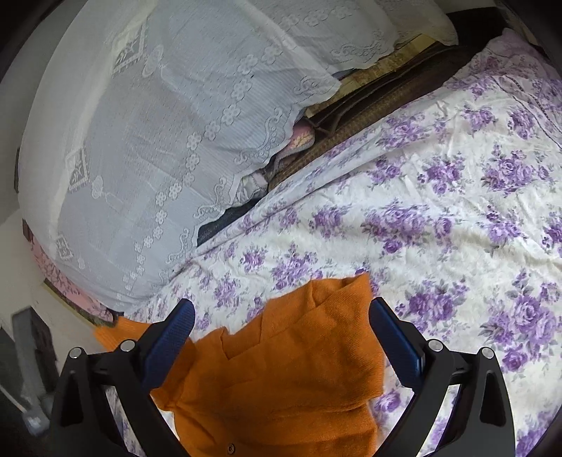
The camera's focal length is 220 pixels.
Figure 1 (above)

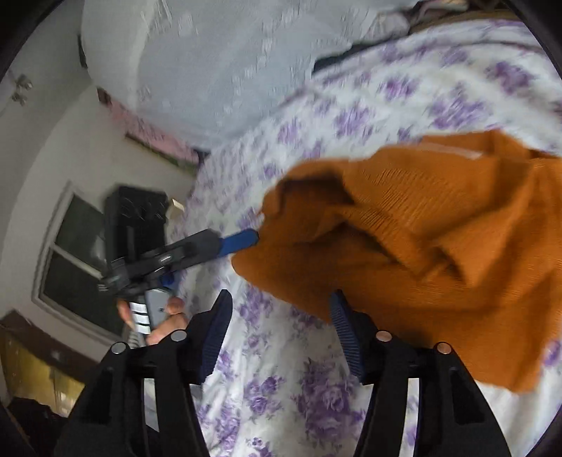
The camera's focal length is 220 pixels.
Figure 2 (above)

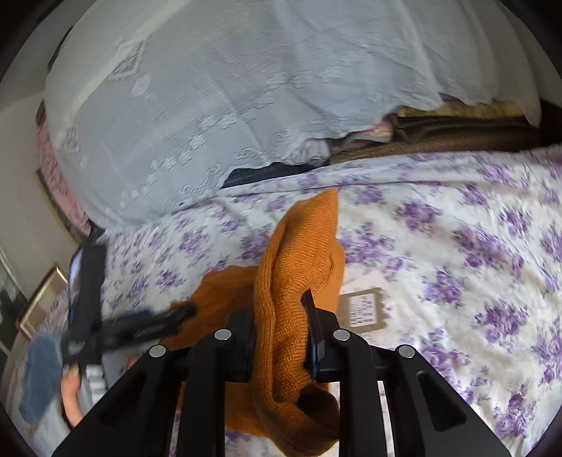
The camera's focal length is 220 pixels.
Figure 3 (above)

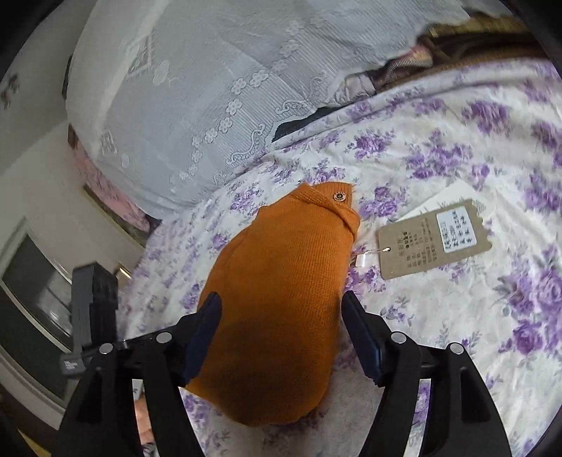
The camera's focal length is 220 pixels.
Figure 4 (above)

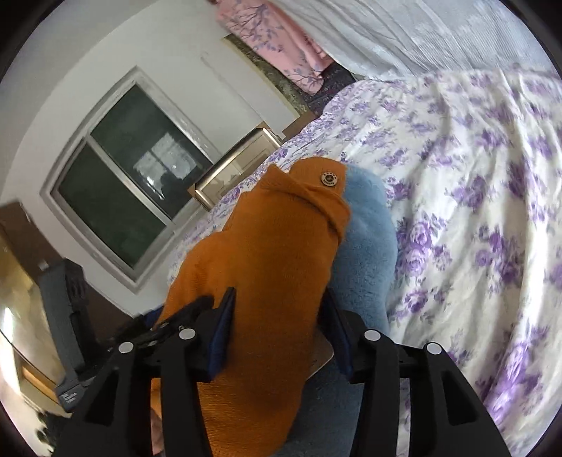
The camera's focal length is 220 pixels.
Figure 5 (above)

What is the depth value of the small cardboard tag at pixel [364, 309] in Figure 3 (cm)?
19.4
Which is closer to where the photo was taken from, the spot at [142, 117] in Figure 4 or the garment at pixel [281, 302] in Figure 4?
garment at pixel [281, 302] in Figure 4
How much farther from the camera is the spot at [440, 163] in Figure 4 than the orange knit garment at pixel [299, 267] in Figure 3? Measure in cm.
3.5
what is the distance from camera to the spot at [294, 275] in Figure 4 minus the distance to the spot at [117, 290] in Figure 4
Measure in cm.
-7.2
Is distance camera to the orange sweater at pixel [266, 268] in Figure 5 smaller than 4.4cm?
No
